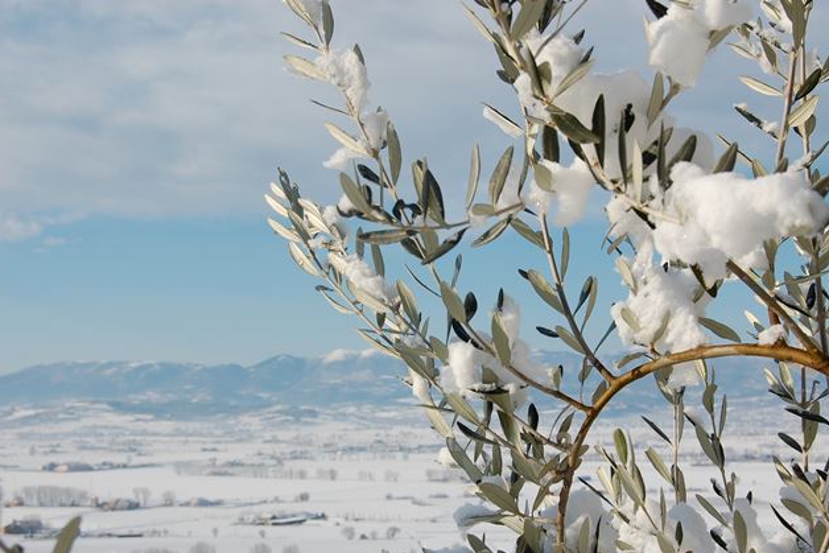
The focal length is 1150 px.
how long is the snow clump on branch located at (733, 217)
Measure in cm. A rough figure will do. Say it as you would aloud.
Fourteen centimetres
